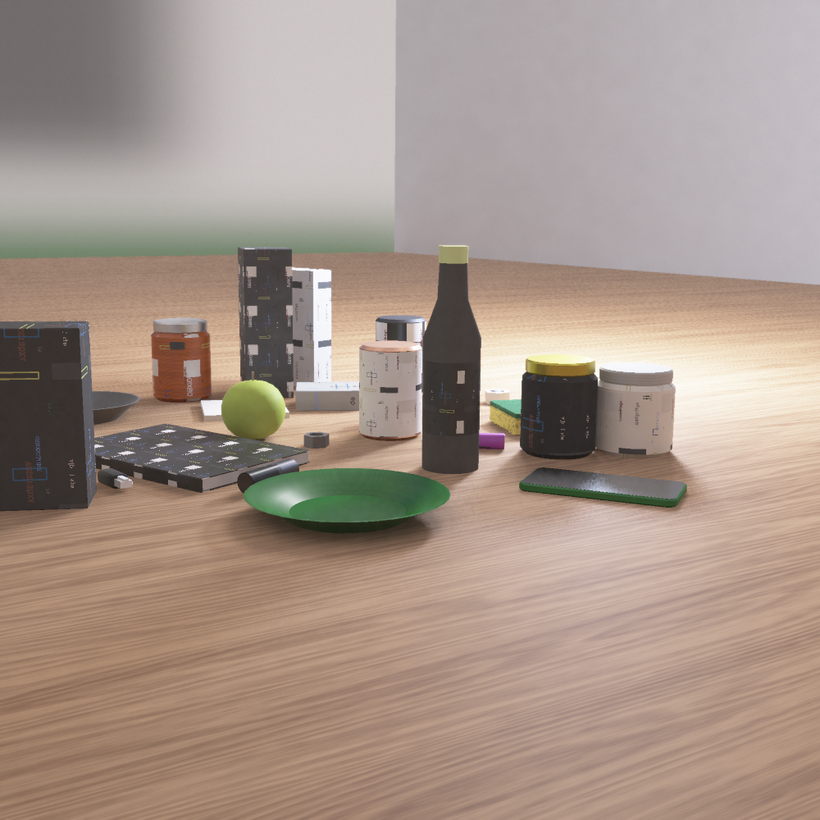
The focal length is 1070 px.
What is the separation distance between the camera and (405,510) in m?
0.954

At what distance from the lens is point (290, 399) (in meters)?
1.516

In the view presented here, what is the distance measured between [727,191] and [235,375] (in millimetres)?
3107

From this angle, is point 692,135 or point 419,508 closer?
point 419,508

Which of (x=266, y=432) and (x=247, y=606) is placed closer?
(x=247, y=606)

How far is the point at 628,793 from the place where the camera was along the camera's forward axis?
1.649 ft

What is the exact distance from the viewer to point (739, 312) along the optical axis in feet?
9.372

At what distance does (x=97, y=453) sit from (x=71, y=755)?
622mm

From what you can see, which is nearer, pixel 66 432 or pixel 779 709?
pixel 779 709

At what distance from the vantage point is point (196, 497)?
3.298ft

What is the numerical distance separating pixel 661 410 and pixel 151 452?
1.801ft

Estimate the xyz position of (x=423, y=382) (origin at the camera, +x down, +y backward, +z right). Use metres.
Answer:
(-0.028, -1.106, 0.014)

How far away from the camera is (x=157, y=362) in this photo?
4.855ft

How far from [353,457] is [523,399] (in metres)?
0.198

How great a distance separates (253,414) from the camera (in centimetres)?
121.9

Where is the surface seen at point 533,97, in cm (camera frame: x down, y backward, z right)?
(-153.6, -526.0, 60.6)

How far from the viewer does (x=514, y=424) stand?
4.220 feet
